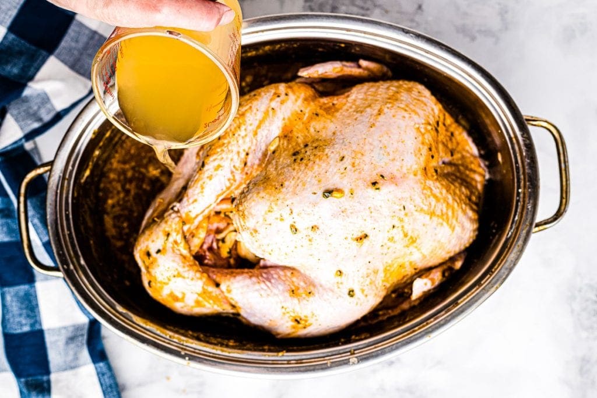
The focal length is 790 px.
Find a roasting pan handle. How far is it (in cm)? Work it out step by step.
Location: (562, 172)
Edges: (550, 122), (557, 221)
Size in pixels = √((557 - 550)² + (221 - 122)²) = 99 px
Actual size ≈ 8.5 cm
Distance from the camera = focal length × actual size / size in pixels = 790 × 8.5 / 99 = 67.8 cm
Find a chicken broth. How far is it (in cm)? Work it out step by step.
Location: (168, 91)
Edges: (132, 38), (198, 134)
Size in pixels = √((198 - 132)² + (134 - 38)²) = 116 px
Actual size ≈ 8.4 cm
Distance from the camera = focal length × actual size / size in pixels = 790 × 8.4 / 116 = 57.2 cm
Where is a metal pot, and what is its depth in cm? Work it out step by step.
Location: (224, 344)
Edges: (31, 265), (562, 144)
Size in pixels = √((562 - 31)² + (265 - 144)²) = 545 px
Actual size ≈ 48.0 cm
Distance from the camera = focal length × actual size / size in pixels = 790 × 48.0 / 545 = 69.6 cm
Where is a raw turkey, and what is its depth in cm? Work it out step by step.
Location: (316, 204)
Edges: (141, 273), (471, 142)
Size in pixels = √((471 - 141)² + (273 - 142)²) = 355 px
Actual size ≈ 30.8 cm
Distance from the camera = focal length × actual size / size in pixels = 790 × 30.8 / 355 = 68.5 cm
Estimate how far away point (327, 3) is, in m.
0.781
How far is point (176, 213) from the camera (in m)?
0.693
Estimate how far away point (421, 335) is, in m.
0.670
